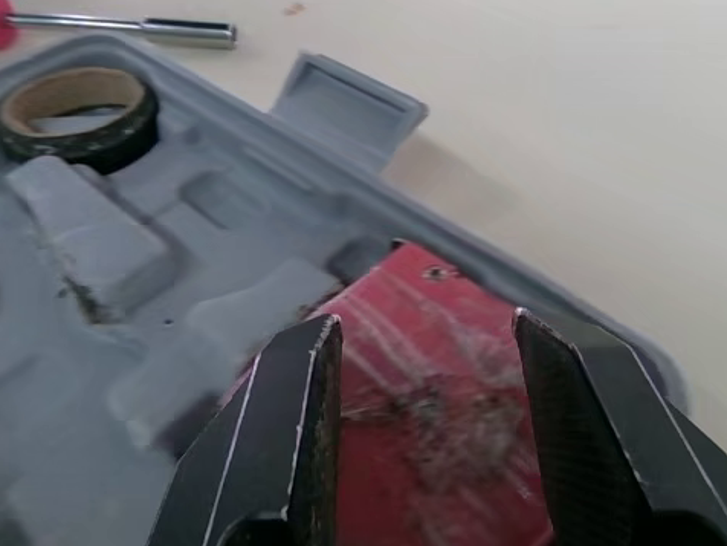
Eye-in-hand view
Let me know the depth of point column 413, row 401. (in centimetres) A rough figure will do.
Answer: Around 10 centimetres.
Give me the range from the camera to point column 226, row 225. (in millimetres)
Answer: Around 157 millimetres.
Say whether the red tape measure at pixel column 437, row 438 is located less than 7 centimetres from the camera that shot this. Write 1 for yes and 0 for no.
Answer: 0
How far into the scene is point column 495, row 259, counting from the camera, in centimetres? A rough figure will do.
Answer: Around 13 centimetres.
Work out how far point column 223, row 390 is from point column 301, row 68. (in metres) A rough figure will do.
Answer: Around 0.10 metres.
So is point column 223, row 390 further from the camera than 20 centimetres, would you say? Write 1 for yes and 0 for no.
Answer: 0
